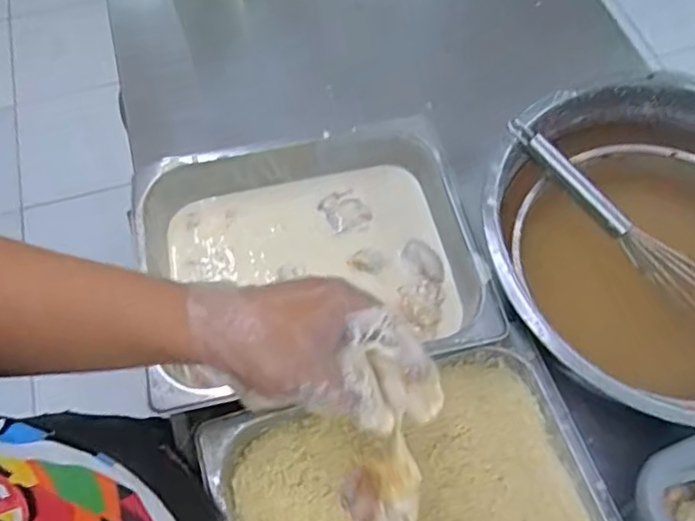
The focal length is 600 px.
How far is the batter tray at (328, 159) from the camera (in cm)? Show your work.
Edge pixels: (147, 396), (506, 317)
Physical size ≈ 37.0 cm
Apparent size = √((506 − 147)² + (396 − 317)²) = 368 px
Distance from the camera = focal length × physical size / apparent size = 600 × 37.0 / 368 = 60.3 cm
